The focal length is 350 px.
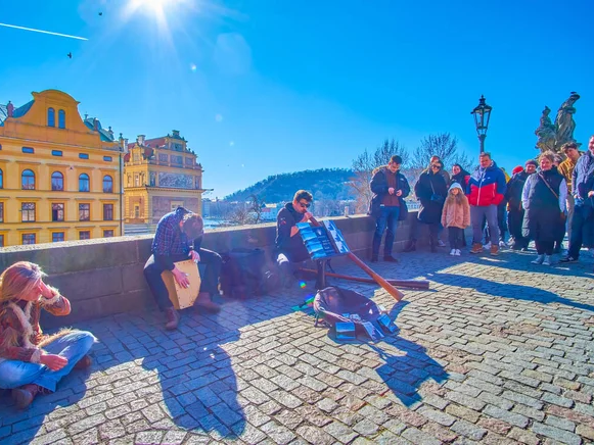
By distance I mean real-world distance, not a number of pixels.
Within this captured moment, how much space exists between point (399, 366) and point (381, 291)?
8.26 feet

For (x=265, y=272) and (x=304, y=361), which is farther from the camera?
(x=265, y=272)

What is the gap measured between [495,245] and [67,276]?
8.67 m

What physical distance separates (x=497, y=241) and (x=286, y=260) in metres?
5.85

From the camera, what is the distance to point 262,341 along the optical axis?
12.1 ft

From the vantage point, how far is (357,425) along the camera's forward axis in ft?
7.53

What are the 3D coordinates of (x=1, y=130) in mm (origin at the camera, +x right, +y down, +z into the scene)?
(-32389, -10131, 38515)

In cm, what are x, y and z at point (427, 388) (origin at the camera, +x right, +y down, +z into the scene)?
(100, 127, 271)

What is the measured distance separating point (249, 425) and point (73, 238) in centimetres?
4878

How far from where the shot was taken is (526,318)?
4.23 meters

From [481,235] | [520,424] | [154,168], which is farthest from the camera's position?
[154,168]

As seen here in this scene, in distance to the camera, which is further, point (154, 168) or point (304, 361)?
point (154, 168)

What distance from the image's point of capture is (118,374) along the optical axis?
2985 mm

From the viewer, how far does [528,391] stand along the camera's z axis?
266 centimetres

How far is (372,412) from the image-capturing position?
7.93 feet

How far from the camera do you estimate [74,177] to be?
43.3 m

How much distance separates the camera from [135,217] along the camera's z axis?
6497cm

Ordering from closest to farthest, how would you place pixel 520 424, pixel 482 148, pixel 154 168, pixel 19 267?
pixel 520 424 < pixel 19 267 < pixel 482 148 < pixel 154 168

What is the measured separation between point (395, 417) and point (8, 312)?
2.94 m

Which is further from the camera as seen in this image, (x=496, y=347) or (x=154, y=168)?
(x=154, y=168)

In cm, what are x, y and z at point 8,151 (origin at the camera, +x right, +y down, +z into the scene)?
(-3171, -780, 3864)

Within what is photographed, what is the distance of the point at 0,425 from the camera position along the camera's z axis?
7.60 ft

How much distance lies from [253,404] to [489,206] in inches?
311
